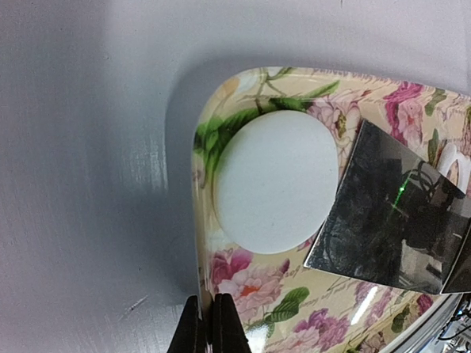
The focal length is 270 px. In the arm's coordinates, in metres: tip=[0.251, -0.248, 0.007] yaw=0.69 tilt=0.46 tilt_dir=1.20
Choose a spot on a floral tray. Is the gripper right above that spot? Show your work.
Floral tray: at (304, 316)
Spot straight below the gripper: (203, 293)
Error right in the image ≈ 0.053 m
Error up in the image ≈ -0.030 m
Image right, in the arm's axes = (cos(yaw), sin(yaw)) = (cos(0.69), sin(0.69)) = (0.771, 0.637)
Image up, in the arm's axes = (-sin(yaw), cos(yaw)) = (-0.637, 0.771)
Move = error right · image right + error up · image up = 0.053 · (0.771, 0.637) + (-0.030) · (-0.637, 0.771) = (0.060, 0.011) m
New position = tip + move = (0.251, -0.248) + (0.060, 0.011) = (0.311, -0.237) m
Distance to move = √(0.060² + 0.011²) = 0.061 m
Lined up (within 0.02 m)? 0.061 ≥ 0.02, so no
